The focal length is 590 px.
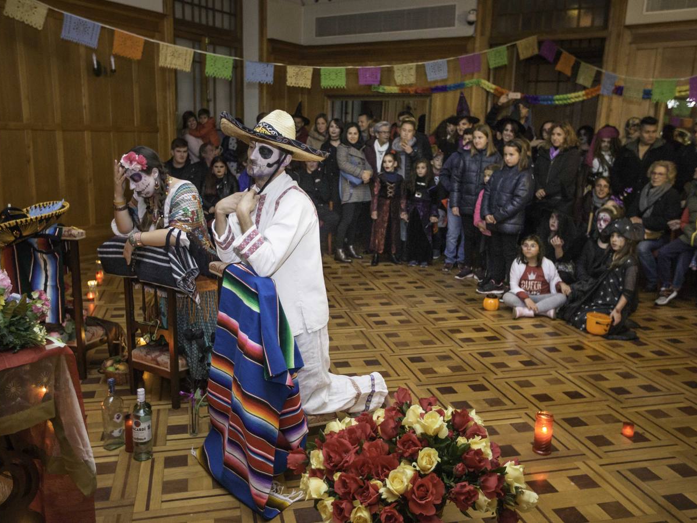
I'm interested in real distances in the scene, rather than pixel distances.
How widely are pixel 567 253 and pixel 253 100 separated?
16.7 ft

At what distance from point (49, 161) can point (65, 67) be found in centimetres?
99

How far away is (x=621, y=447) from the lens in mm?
2923

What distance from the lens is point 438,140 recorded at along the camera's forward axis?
283 inches

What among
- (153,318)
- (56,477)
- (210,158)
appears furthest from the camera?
(210,158)

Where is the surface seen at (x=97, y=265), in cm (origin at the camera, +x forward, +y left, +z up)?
(601, 259, -5)

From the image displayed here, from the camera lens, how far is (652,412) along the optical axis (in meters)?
3.32

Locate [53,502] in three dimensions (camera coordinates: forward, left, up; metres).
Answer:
(2.10, 1.07, -0.87)

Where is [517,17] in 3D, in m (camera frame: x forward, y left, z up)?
(7.66, -2.20, 3.17)

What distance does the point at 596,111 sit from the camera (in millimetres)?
7778

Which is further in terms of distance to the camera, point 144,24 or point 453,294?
point 144,24

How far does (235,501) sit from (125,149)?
5428 mm

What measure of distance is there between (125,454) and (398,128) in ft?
16.5

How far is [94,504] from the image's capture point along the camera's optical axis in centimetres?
228

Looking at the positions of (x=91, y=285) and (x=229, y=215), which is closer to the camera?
(x=229, y=215)

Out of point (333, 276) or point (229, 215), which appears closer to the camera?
point (229, 215)

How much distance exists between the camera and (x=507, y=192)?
5290mm

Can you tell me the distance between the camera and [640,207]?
5.67 meters

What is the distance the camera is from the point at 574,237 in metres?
5.41

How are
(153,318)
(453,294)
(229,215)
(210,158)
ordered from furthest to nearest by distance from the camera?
1. (210,158)
2. (453,294)
3. (153,318)
4. (229,215)

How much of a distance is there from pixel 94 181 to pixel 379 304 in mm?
3668

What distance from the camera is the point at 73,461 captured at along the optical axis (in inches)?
80.3

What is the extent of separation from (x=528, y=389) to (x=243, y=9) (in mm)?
6982
